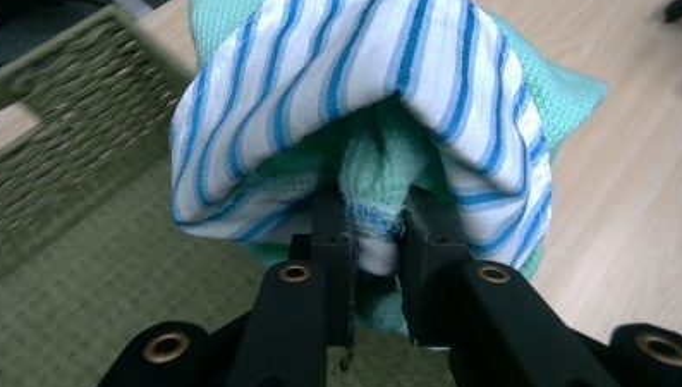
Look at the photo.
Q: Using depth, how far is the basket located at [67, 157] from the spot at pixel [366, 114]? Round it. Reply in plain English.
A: Just about 29cm.
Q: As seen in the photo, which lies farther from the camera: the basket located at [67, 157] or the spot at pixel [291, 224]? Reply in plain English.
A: Probably the basket located at [67, 157].
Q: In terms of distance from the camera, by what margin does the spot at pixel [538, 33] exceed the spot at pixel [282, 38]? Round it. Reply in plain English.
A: 30cm, approximately.
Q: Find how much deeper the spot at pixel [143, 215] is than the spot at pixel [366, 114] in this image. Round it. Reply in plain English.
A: By about 21cm.
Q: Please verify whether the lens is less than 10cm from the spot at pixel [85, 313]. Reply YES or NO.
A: NO
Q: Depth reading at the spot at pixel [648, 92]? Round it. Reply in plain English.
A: It's roughly 36cm from the lens.
